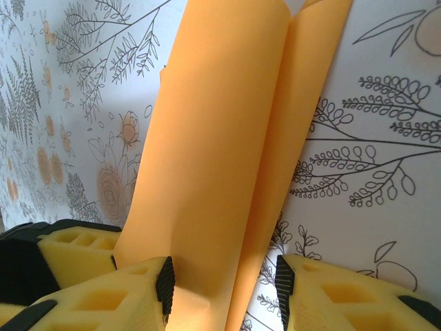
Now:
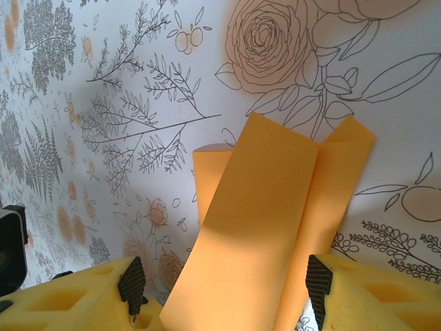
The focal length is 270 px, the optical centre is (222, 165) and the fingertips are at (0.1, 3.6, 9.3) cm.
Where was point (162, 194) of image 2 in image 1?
[134, 105]
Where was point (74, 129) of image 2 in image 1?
[50, 52]
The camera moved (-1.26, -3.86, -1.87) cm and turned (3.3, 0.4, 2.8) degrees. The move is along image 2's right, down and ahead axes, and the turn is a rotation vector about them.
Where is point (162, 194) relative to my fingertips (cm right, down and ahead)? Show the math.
Same point in image 1: (134, 105)
Lens distortion: small
Without the rotation = (134, 105) rotated by (-3.3, -0.4, -2.8) degrees = (130, 125)
Parallax in y = 125 - 194 = -69 px
Pixels from centre = 125 - 165 = -40 px
Depth = (focal length * move down - pixels from centre * move ahead) / parallax = (270 * (-3.86) - (-40) * (-1.87)) / (-69) = (-1042.2 - 74.8) / (-69) = -1117 / (-69) = 16.2 cm
Right of the camera = (x - centre x) * depth / focal length = (162 - 222) * 16.2 / 270 = -3.6 cm
Down from the camera = (y - centre y) * depth / focal length = (194 - 165) * 16.2 / 270 = 1.7 cm
From the fingertips = (right, down, depth) - fingertips = (-3.6, 1.7, 16.2) - (0.1, 3.6, 9.3) = (-3.7, -1.9, 6.9) cm
Between the fingers? no
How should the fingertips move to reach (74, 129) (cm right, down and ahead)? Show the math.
Same point in image 1: (50, 52)
Lens distortion: small
Without the rotation = (50, 52) rotated by (-3.3, -0.4, -2.8) degrees = (46, 78)
Parallax in y = 78 - 129 = -51 px
Pixels from centre = 78 - 165 = -87 px
Depth = (focal length * move down - pixels from centre * move ahead) / parallax = (270 * (-3.86) - (-87) * (-1.87)) / (-51) = (-1042.2 - 162.69) / (-51) = -1204.89 / (-51) = 23.6 cm
Right of the camera = (x - centre x) * depth / focal length = (74 - 222) * 23.6 / 270 = -12.9 cm
Down from the camera = (y - centre y) * depth / focal length = (129 - 165) * 23.6 / 270 = -3.1 cm
From the fingertips = (right, down, depth) - fingertips = (-12.9, -3.1, 23.6) - (0.1, 3.6, 9.3) = (-13.0, -6.7, 14.3) cm
Between the fingers? no
